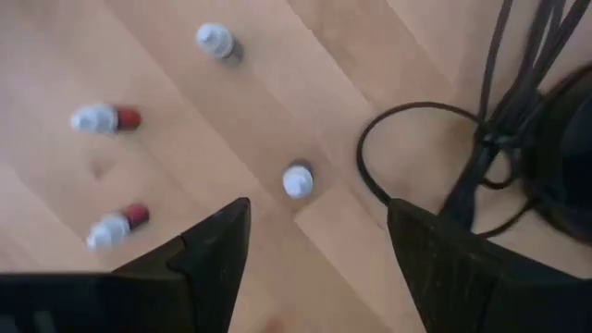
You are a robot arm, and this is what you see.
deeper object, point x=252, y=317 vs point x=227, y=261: Point x=252, y=317
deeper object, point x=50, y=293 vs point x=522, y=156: Point x=522, y=156
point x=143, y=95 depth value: 21.0 centimeters
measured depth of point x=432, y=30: 18.8 centimeters
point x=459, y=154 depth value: 19.8 centimeters
